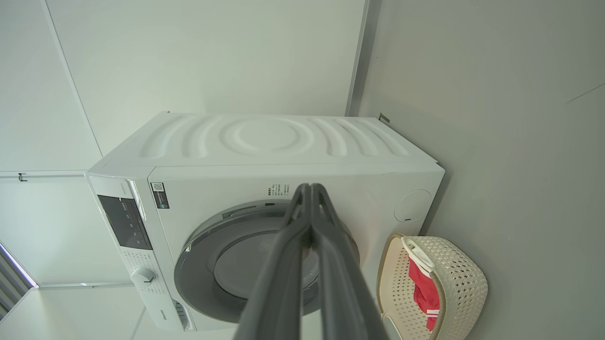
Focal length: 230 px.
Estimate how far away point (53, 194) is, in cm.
102.0
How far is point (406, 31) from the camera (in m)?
0.761
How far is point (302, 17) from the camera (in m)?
0.809
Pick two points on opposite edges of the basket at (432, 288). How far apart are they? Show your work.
Physical span ≈ 27.6 cm
Endpoints: (376, 284), (486, 293)
Apparent span = √((486 − 376)² + (293 − 284)²) = 110 px
